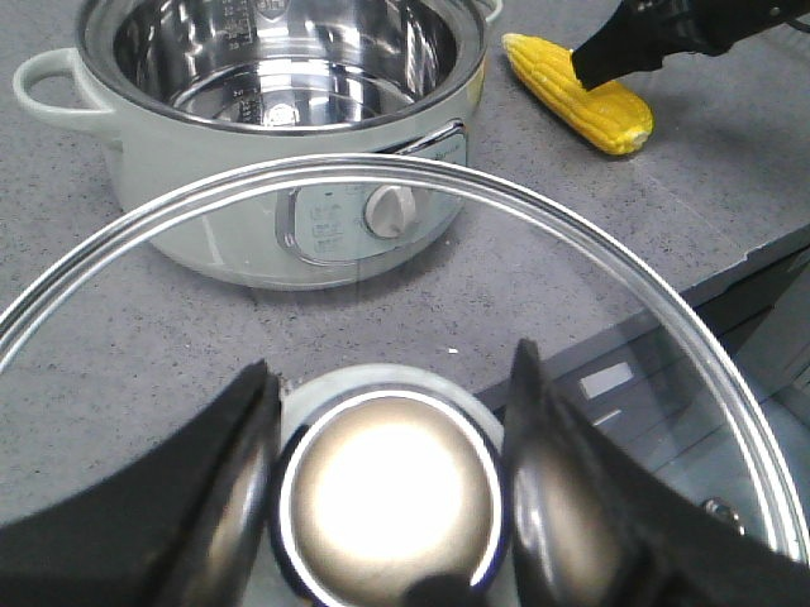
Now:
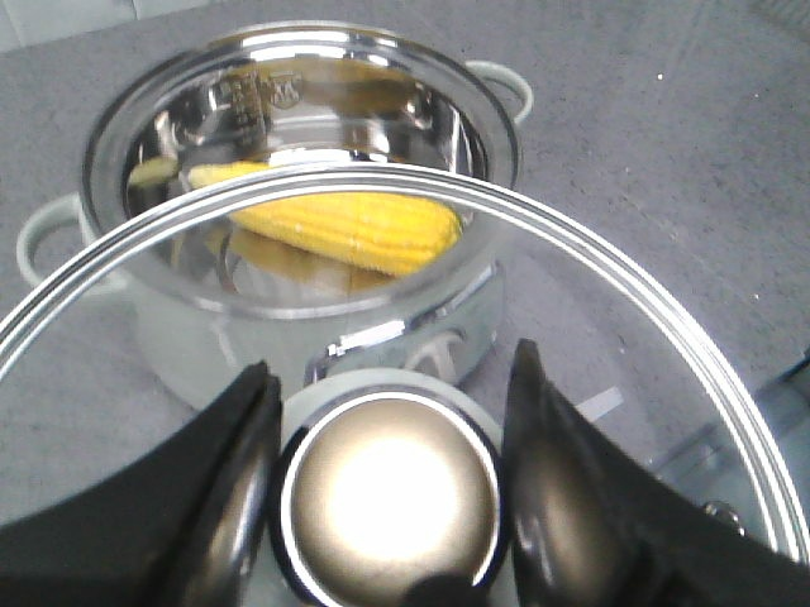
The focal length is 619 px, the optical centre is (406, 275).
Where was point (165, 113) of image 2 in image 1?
out of view
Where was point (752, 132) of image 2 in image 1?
[706, 86]
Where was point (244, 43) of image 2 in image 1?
out of view
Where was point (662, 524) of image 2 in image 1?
on the gripper
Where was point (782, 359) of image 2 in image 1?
[722, 264]
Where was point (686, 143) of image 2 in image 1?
[646, 92]
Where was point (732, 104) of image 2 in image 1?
[689, 64]
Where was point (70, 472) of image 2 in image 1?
[48, 322]
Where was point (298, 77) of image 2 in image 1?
out of view
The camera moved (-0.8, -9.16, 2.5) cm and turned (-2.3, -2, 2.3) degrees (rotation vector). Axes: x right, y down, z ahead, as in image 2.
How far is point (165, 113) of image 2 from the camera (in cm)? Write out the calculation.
In image 1: out of view, so can't triangulate
Estimated depth: about 38.4 cm
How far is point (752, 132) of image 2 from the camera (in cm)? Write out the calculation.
In image 1: (706, 86)
Lens distortion: small
Without the rotation = (706, 86) rotated by (2.3, 2, -2.3) degrees = (729, 42)
Disparity in y = 42 - 132 = -90 px
Pixels from centre = 42 - 275 = -233 px
Depth = (focal length * move down - pixels from centre * move ahead) / disparity = (619 * (-9.16) - (-233) * 2.5) / (-90) = (-5670.04 - (-582.5)) / (-90) = -5087.54 / (-90) = 56.5 cm
